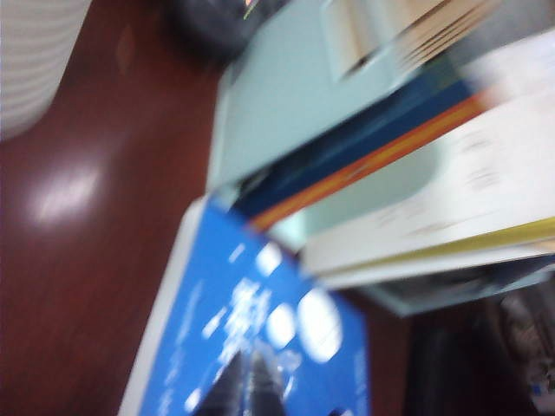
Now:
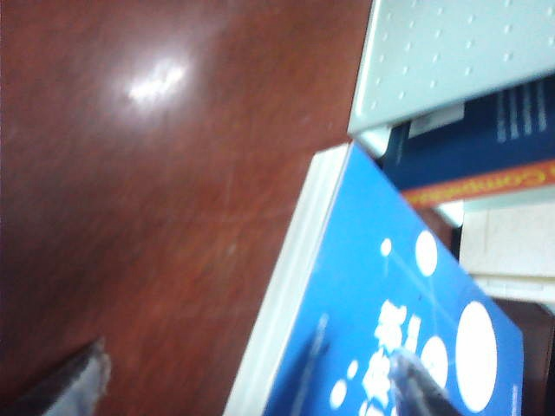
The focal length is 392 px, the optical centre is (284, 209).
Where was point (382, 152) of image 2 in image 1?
[234, 201]
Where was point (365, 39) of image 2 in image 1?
[216, 139]
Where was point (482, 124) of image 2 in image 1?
[276, 175]
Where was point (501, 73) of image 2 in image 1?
[274, 149]
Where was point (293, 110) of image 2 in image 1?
[171, 181]
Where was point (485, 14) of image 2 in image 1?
[267, 121]
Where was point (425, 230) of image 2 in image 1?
[264, 241]
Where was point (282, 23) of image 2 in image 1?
[159, 136]
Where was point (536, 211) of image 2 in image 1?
[339, 225]
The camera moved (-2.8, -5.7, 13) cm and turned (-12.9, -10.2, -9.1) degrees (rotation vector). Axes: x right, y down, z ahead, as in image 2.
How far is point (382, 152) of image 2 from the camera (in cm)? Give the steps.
In image 1: (234, 201)
Lens distortion: small
With the camera's turn undone = (234, 201) rotated by (12.9, 10.2, 9.1) degrees = (313, 109)
Shift in x = 313 − 382 = -69 px
Pixels from centre = 313 − 284 = 29 px
Depth = (focal length × move right − pixels from centre × move ahead) ÷ shift = (392 × (-2.8) − 29 × 13) ÷ (-69) = (-1097.6 − 377) ÷ (-69) = -1474.6 ÷ (-69) = 21.4 cm
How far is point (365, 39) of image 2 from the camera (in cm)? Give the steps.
In image 1: (216, 139)
Lens distortion: small
With the camera's turn undone = (216, 139) rotated by (12.9, 10.2, 9.1) degrees = (304, 39)
Shift in x = 304 − 365 = -61 px
Pixels from centre = 304 − 284 = 20 px
Depth = (focal length × move right − pixels from centre × move ahead) ÷ shift = (392 × (-2.8) − 20 × 13) ÷ (-61) = (-1097.6 − 260) ÷ (-61) = -1357.6 ÷ (-61) = 22.3 cm
